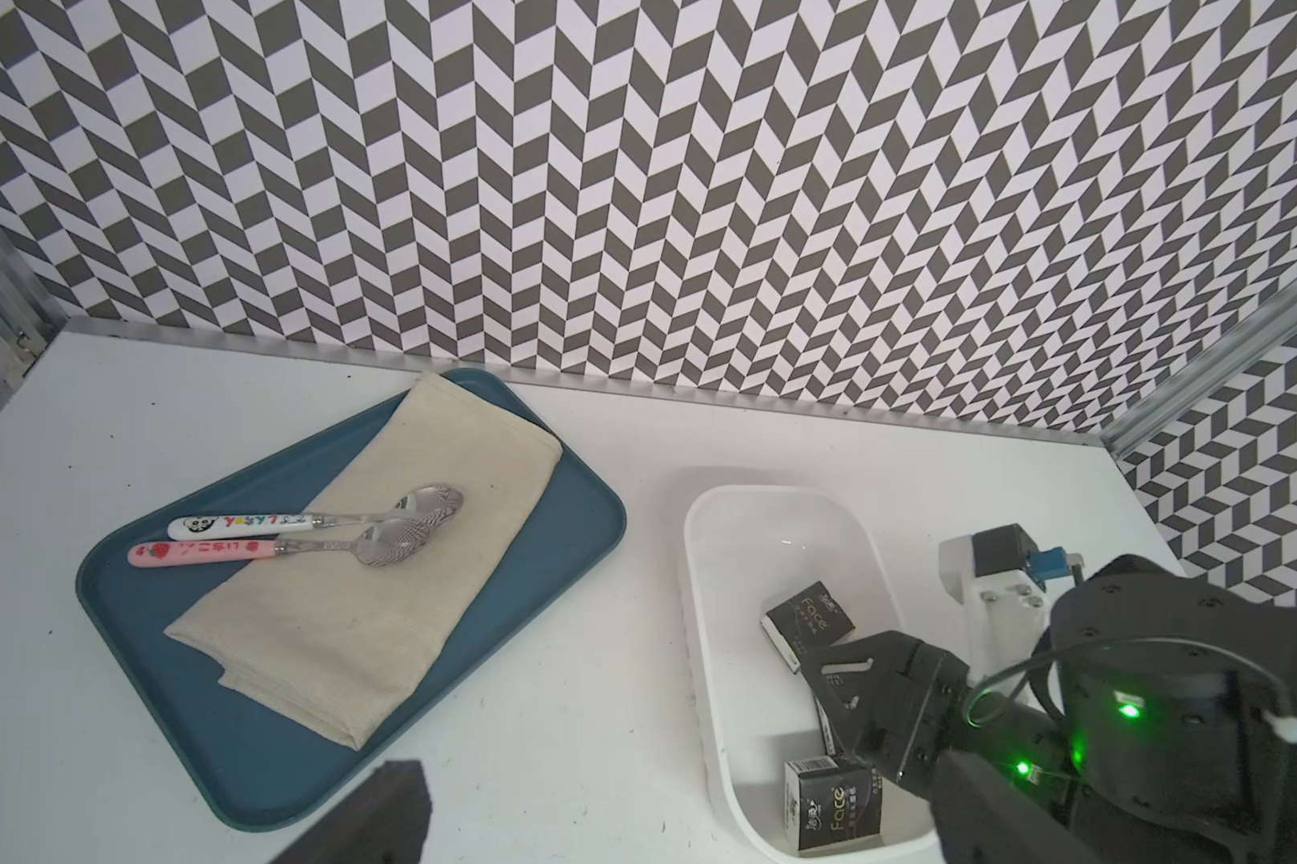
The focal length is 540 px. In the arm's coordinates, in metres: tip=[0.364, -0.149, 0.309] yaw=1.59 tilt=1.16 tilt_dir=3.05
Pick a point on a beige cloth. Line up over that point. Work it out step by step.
Beige cloth: at (323, 634)
Where the gripper would land: (509, 862)
Offset right in the image ≈ -0.141 m
Offset up in the image ≈ 0.114 m
Image right, in the arm's axes = (cos(yaw), sin(yaw)) = (cos(1.59), sin(1.59)) = (-0.019, 1.000)
Image up, in the arm's axes = (-sin(yaw), cos(yaw)) = (-1.000, -0.019)
Move = offset right * image right + offset up * image up = -0.141 * (-0.019, 1.000) + 0.114 * (-1.000, -0.019) = (-0.111, -0.143) m
New position = tip + move = (0.364, -0.149) + (-0.111, -0.143) = (0.253, -0.292) m
Length of the move = sqrt((-0.111)^2 + (-0.143)^2) = 0.181 m
Already lined up (within 0.02 m)? 0.181 >= 0.02, so no
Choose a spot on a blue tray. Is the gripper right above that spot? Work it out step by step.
Blue tray: at (265, 770)
Where the gripper would land: (509, 862)
Offset right in the image ≈ -0.150 m
Offset up in the image ≈ 0.040 m
Image right, in the arm's axes = (cos(yaw), sin(yaw)) = (cos(1.59), sin(1.59)) = (-0.019, 1.000)
Image up, in the arm's axes = (-sin(yaw), cos(yaw)) = (-1.000, -0.019)
Move = offset right * image right + offset up * image up = -0.150 * (-0.019, 1.000) + 0.040 * (-1.000, -0.019) = (-0.037, -0.151) m
New position = tip + move = (0.364, -0.149) + (-0.037, -0.151) = (0.327, -0.300) m
Length of the move = sqrt((-0.037)^2 + (-0.151)^2) = 0.155 m
Lined up (within 0.02 m)? 0.155 >= 0.02, so no
